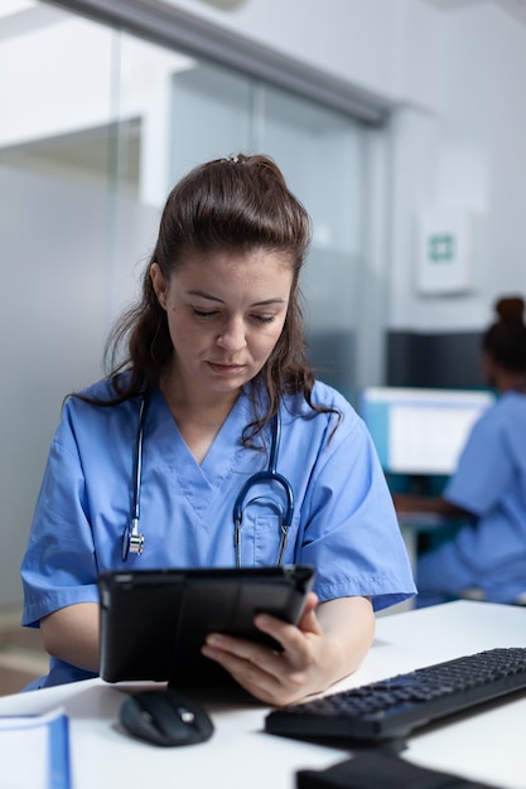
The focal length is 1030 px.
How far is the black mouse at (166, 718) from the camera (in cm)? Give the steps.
Edges: (119, 720), (212, 721)
Physical span ≈ 8.4 cm
Apparent span = √((212 - 119)² + (721 - 720)²) = 93 px
Distance from the camera = focal length × physical span / apparent span = 1030 × 8.4 / 93 = 93.0 cm
